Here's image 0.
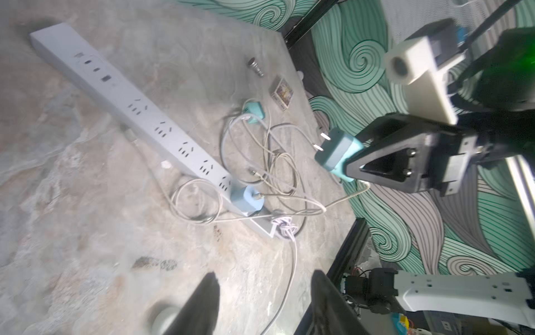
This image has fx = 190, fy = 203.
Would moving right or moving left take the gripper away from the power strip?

right

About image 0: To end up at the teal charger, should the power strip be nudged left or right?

right

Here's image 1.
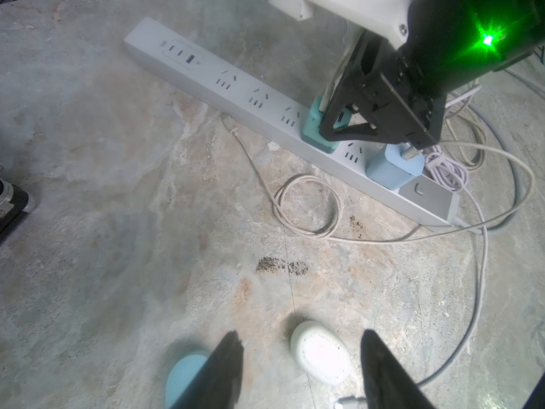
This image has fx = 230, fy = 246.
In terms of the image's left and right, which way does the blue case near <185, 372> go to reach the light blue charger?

right

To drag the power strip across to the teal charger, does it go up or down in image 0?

down

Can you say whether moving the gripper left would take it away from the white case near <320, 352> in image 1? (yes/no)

Yes.

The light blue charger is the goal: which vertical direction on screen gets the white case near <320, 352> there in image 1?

up

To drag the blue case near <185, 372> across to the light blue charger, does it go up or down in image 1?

up

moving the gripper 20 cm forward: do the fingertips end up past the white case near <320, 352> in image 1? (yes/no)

Yes.

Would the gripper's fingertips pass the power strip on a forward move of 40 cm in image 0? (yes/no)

Yes.

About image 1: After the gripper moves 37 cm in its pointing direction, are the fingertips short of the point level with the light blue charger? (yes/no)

No.

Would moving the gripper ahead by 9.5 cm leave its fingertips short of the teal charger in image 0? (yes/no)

Yes.

